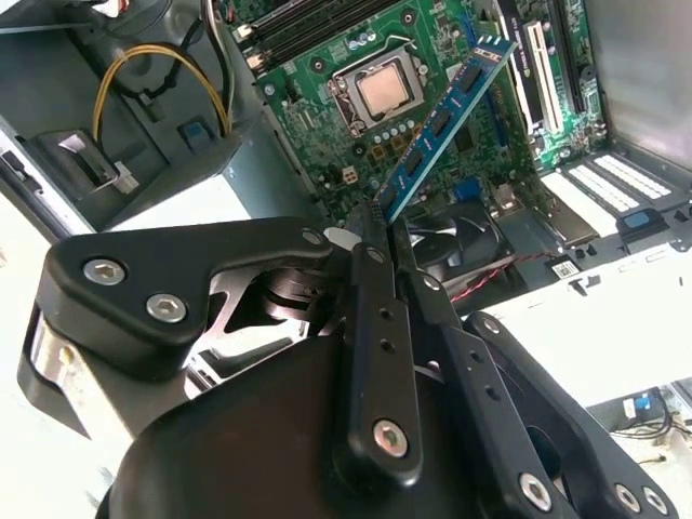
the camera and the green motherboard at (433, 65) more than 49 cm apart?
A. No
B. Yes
A.

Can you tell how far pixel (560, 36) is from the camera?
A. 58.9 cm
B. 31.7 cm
B.

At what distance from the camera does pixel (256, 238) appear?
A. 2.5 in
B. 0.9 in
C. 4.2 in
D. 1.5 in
C.

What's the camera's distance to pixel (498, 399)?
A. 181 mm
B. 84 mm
B.

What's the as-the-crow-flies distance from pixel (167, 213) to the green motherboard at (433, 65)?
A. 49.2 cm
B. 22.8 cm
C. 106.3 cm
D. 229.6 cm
B.

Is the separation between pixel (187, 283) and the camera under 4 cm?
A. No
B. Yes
A.

